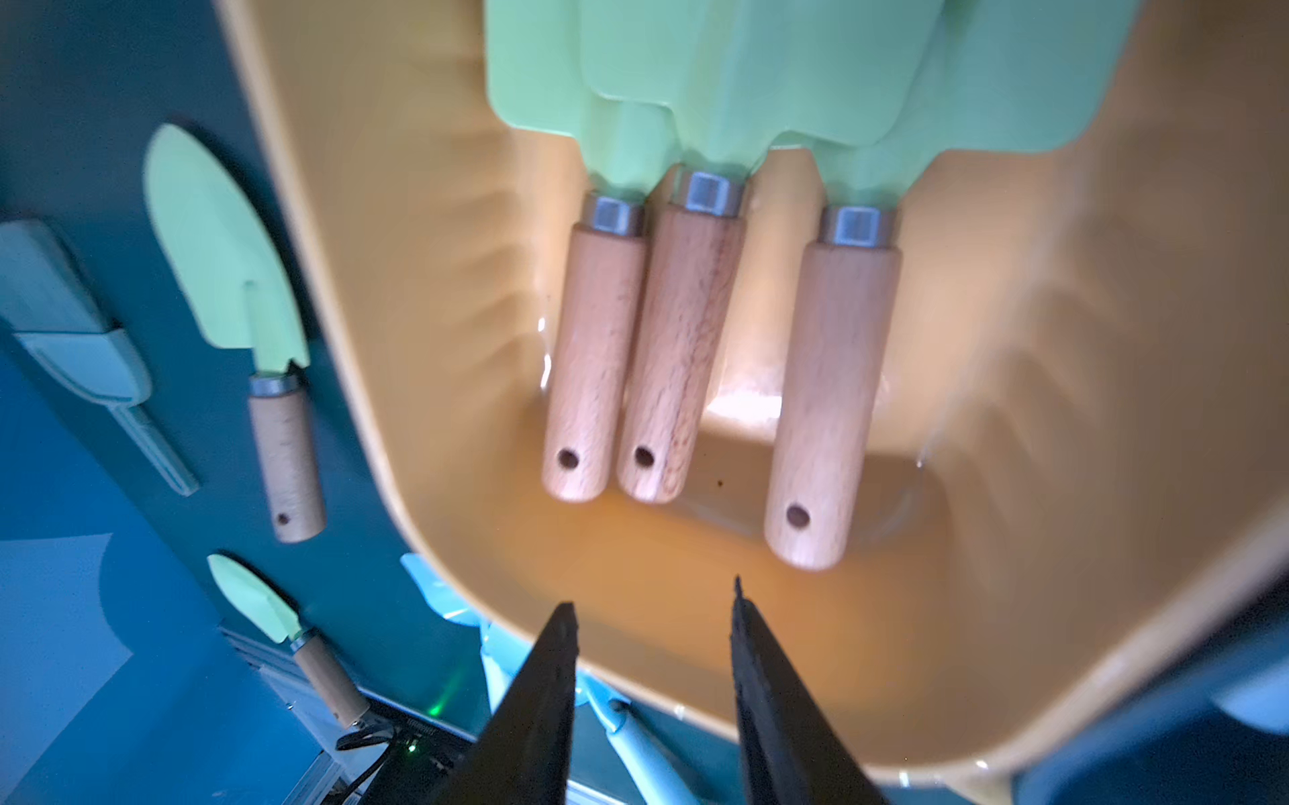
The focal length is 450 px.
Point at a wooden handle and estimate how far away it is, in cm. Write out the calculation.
Pixel: (848, 283)
Opposite edges: (795, 565), (854, 247)
Apparent size = sqrt((854 - 795)^2 + (565 - 247)^2) = 323 px
Actual size: about 7.4 cm
Distance = focal length * actual size / apparent size = 450 * 7.4 / 323 = 10.3 cm
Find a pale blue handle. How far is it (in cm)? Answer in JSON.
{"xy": [127, 414], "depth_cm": 30.8}
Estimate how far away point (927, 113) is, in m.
0.087
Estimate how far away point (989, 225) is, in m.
0.101
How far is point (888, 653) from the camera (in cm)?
12.1
